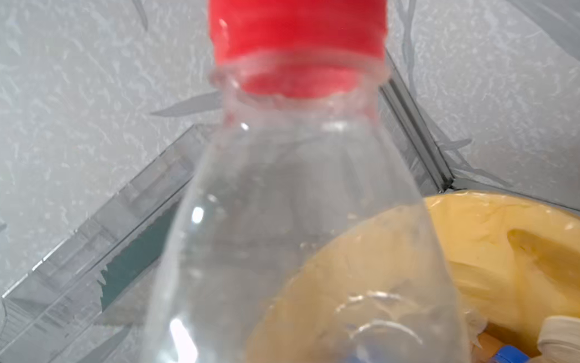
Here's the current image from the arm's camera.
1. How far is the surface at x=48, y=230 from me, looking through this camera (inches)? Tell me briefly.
Seen from the camera, the surface at x=48, y=230 lies at a depth of 21.2 in.
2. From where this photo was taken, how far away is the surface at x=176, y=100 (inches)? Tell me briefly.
Looking through the camera, the surface at x=176, y=100 is about 22.4 in away.
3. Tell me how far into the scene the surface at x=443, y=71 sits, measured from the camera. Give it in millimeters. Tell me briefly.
Relative to the camera, the surface at x=443, y=71 sits at a depth of 569 mm.
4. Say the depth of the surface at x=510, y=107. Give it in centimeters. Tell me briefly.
The z-distance from the camera to the surface at x=510, y=107 is 51.2 cm.
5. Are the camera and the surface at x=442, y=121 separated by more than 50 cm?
Yes
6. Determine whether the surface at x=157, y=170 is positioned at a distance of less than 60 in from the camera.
Yes
